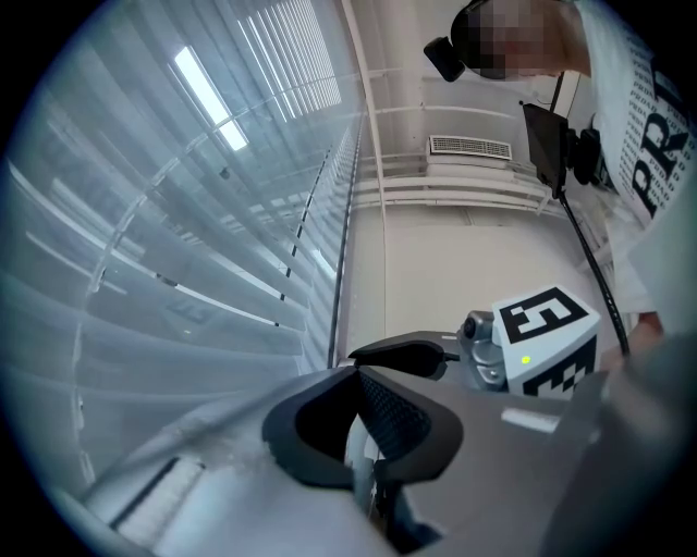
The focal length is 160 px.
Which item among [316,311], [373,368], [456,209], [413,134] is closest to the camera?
[373,368]

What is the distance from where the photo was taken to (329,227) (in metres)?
0.198

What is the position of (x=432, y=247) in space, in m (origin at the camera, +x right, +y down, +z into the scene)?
(0.827, -0.334, 1.551)

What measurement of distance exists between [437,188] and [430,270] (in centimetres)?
79.8

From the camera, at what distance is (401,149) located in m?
1.486

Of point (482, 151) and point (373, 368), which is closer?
point (373, 368)

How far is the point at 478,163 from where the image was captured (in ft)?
3.770

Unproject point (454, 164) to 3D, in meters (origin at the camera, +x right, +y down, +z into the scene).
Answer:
(0.963, -1.082, 1.197)

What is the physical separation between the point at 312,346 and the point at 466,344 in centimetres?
13.8

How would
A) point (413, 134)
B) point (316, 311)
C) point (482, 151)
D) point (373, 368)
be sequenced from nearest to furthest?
1. point (373, 368)
2. point (316, 311)
3. point (482, 151)
4. point (413, 134)

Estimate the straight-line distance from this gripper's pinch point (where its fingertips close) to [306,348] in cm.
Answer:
6.6

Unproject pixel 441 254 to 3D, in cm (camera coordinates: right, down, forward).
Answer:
(90.2, -26.4, 151.3)

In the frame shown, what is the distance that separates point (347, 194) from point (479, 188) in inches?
74.28

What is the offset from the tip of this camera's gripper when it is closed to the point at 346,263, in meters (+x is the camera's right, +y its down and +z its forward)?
(-0.013, -0.072, 0.077)

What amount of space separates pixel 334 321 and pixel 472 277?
1.710 m

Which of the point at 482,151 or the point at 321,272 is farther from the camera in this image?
the point at 482,151

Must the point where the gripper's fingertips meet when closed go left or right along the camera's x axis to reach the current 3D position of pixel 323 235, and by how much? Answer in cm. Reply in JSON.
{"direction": "left", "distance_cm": 4.1}

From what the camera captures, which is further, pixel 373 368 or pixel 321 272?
pixel 321 272

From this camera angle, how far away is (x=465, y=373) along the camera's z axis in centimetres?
10.0

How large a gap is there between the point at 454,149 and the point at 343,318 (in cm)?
177.4

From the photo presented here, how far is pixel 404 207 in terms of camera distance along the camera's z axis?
1805 mm

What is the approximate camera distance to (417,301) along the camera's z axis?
1.357m

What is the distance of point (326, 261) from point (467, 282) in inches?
64.90

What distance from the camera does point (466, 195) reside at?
1313mm

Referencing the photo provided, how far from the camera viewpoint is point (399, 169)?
4.955 ft

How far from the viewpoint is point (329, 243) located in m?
0.191

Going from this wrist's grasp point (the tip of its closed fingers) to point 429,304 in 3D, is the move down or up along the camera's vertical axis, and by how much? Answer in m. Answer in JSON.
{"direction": "down", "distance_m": 0.154}
